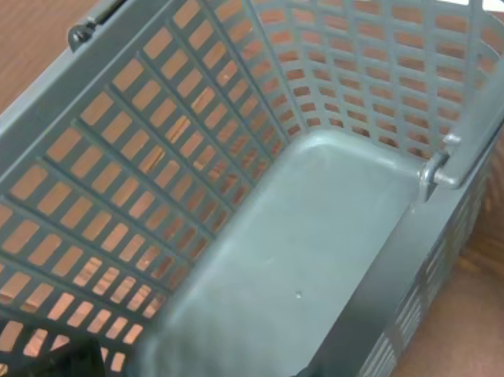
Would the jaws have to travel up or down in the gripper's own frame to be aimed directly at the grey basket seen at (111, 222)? down
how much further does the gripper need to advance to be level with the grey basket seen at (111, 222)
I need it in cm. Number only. 26.2
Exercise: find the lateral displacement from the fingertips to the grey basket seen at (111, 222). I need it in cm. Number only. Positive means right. -17.2
